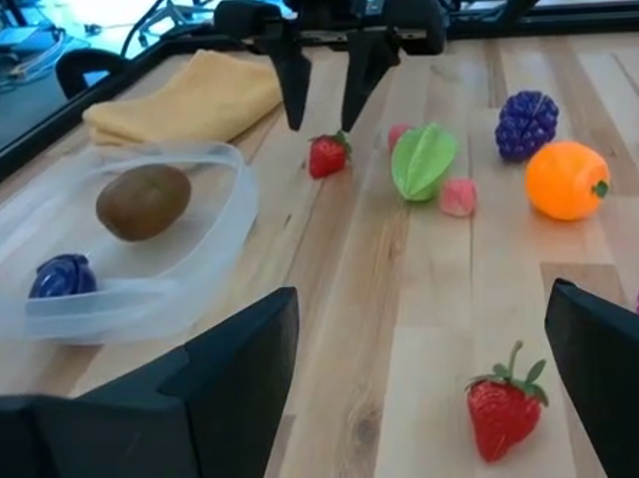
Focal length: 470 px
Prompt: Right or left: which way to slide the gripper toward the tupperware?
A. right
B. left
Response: B. left

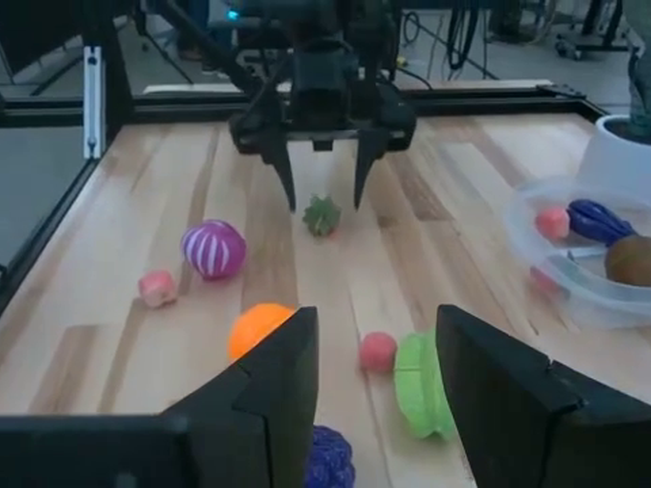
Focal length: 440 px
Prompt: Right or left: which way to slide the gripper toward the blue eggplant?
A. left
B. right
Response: B. right

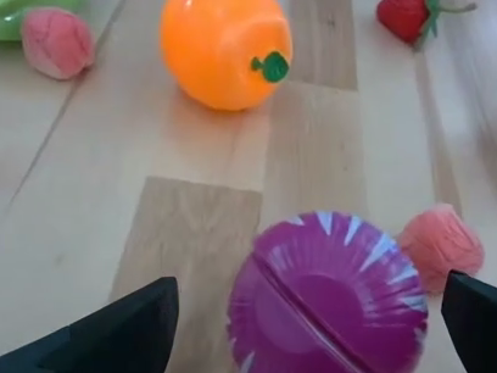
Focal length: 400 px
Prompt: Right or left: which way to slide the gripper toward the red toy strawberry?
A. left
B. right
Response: B. right

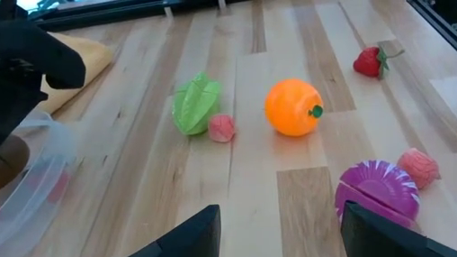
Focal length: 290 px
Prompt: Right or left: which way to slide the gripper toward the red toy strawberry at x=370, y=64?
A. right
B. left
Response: A. right

